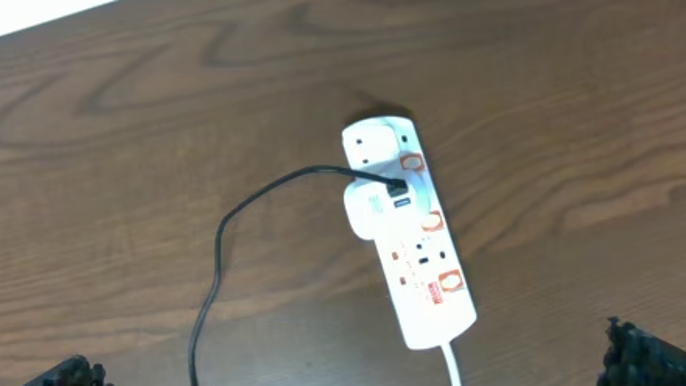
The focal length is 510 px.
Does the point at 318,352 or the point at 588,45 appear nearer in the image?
the point at 318,352

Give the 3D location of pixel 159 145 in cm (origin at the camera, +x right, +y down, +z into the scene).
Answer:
(-18.3, -4.7, 50.0)

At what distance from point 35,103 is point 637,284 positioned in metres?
0.61

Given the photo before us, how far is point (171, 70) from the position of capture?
51.2cm

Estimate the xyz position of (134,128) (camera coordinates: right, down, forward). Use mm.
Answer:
(-210, -65, 504)

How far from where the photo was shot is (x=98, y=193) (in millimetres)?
494

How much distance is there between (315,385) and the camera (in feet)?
1.48

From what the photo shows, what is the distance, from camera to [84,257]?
0.48m

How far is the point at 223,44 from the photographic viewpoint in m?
0.51

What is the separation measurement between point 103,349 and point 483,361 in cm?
35.0

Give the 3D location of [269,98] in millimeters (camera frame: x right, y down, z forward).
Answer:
(-73, -93, 501)

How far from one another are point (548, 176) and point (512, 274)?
0.321 ft

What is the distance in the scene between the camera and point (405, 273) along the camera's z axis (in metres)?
0.44

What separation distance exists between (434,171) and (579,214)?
5.38 inches

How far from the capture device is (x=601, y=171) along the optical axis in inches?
18.54

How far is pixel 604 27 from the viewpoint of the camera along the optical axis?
49.5cm

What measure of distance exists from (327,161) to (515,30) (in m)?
0.23

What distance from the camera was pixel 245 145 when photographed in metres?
0.49

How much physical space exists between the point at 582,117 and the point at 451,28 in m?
0.15
